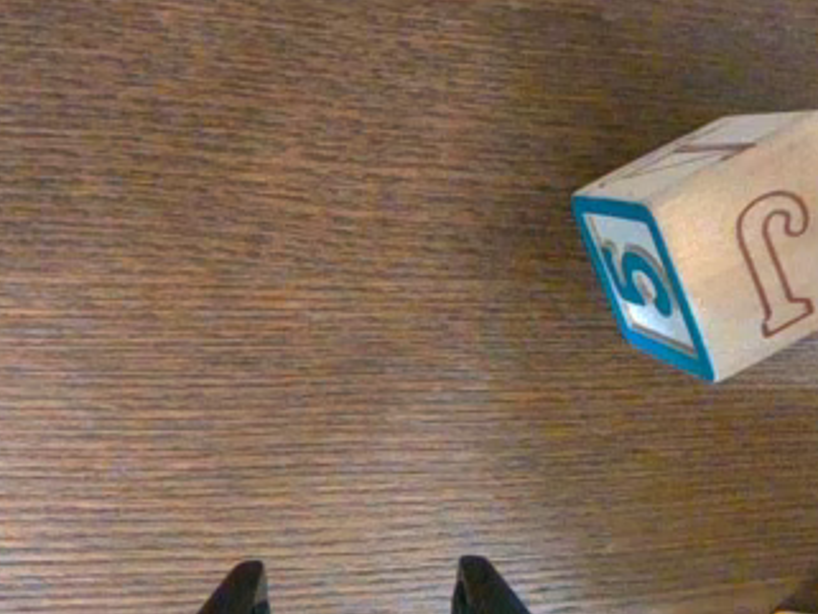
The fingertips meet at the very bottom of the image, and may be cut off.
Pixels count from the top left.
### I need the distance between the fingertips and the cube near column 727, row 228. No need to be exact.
3 inches

